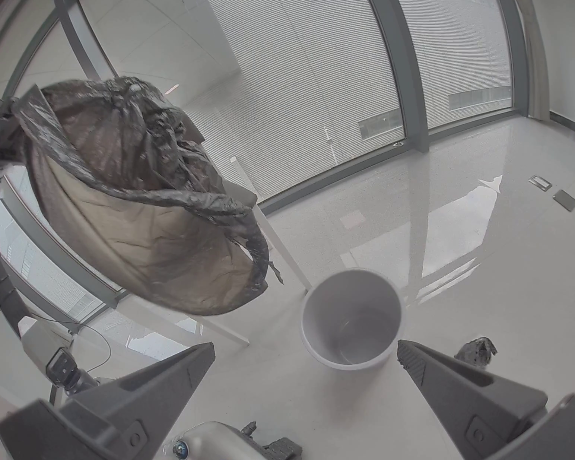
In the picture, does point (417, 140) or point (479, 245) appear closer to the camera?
point (479, 245)

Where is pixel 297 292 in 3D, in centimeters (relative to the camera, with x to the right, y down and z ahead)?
(3.8, 25.0, 74.3)

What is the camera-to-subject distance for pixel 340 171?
116.5cm

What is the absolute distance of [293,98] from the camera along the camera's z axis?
3.211ft

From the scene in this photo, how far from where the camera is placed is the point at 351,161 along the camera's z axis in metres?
1.200

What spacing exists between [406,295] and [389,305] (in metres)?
0.203

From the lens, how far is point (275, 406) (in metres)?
0.451

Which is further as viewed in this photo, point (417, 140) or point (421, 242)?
point (417, 140)

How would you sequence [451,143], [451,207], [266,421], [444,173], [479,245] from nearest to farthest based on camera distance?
1. [266,421]
2. [479,245]
3. [451,207]
4. [444,173]
5. [451,143]

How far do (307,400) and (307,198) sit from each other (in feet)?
3.472

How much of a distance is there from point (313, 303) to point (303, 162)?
97.5cm

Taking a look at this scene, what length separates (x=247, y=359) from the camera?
0.616 metres

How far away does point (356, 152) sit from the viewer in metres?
1.195

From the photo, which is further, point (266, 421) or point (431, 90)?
point (431, 90)

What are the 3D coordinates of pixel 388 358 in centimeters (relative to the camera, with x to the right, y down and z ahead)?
(28.4, 35.9, 42.7)

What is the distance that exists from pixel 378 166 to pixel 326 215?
0.523 m

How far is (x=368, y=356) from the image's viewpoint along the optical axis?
1.450 ft

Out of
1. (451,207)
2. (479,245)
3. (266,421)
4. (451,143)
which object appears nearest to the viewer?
(266,421)

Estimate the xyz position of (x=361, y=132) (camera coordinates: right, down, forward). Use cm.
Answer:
(46.4, -63.8, 112.2)

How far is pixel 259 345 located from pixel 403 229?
74.6cm

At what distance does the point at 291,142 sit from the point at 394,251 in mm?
853

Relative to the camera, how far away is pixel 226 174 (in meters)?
1.176

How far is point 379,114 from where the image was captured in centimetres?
106.2
